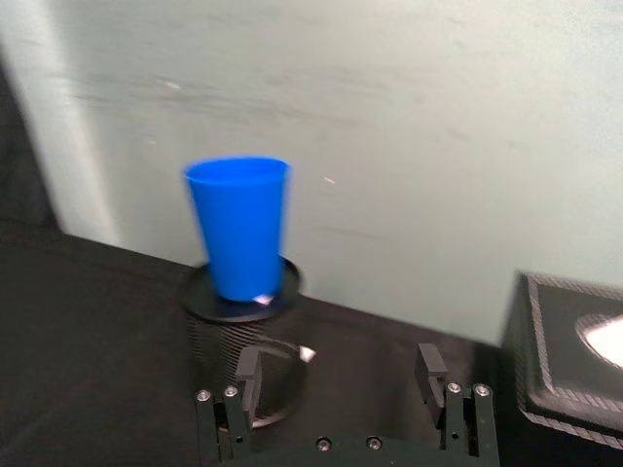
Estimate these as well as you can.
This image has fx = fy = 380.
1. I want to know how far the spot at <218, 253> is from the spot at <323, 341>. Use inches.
about 6.6 in
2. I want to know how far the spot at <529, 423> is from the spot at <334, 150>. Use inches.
about 19.6 in
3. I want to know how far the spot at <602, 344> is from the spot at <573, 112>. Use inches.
about 14.1 in
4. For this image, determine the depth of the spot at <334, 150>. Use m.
about 0.621 m
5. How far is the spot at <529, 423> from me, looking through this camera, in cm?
about 18.4 cm
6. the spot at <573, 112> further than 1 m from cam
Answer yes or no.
no
